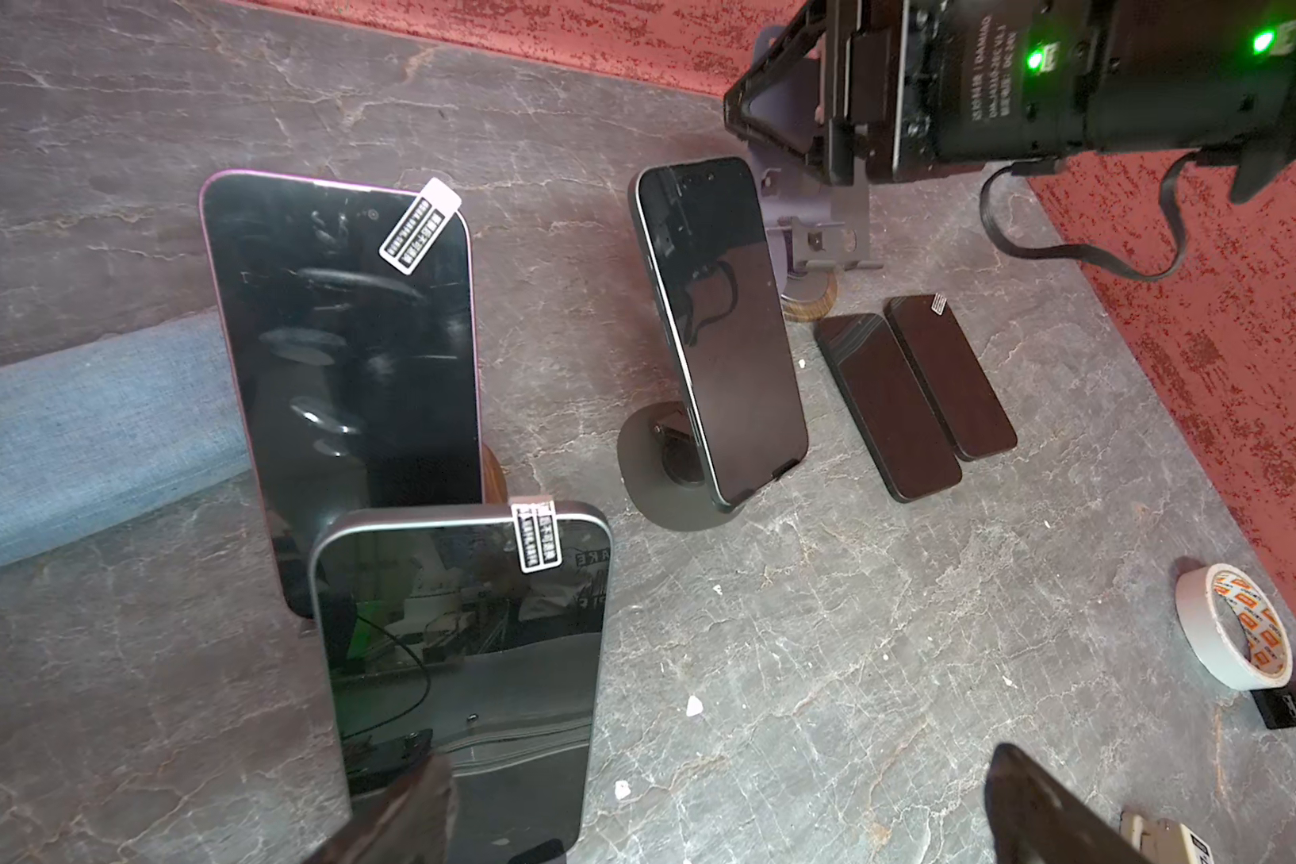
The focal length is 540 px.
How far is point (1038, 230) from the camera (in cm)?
64.3
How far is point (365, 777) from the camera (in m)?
0.15
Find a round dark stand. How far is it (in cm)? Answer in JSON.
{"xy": [655, 444], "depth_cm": 32.9}
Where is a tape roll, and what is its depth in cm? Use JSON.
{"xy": [1247, 662], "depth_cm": 41.7}
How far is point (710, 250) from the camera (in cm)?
24.6
